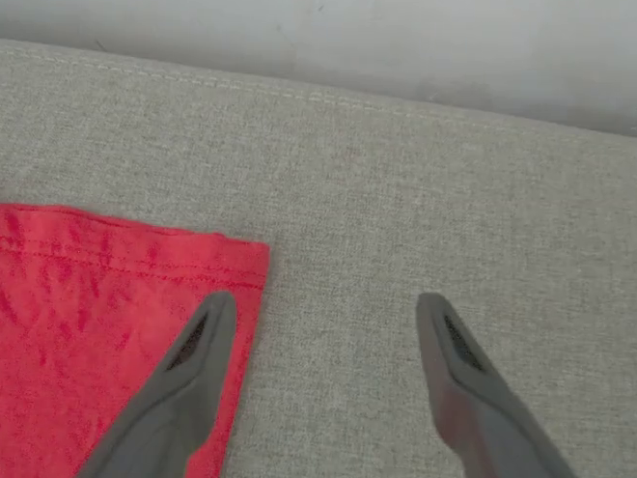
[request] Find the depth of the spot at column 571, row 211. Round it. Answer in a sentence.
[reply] The spot at column 571, row 211 appears at a camera distance of 0.22 m.
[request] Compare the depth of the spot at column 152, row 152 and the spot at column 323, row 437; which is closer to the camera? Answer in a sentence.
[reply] From the camera's viewpoint, the closer of the spot at column 152, row 152 and the spot at column 323, row 437 is the spot at column 323, row 437.
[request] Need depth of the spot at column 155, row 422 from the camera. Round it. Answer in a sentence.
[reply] Relative to the camera, the spot at column 155, row 422 sits at a depth of 0.07 m.
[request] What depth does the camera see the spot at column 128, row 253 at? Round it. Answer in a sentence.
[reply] The distance from the camera to the spot at column 128, row 253 is 0.21 m.
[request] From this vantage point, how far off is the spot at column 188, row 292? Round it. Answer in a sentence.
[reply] Relative to the camera, the spot at column 188, row 292 sits at a depth of 0.20 m.
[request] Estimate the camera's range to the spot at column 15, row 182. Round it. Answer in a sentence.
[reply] Relative to the camera, the spot at column 15, row 182 sits at a depth of 0.21 m.
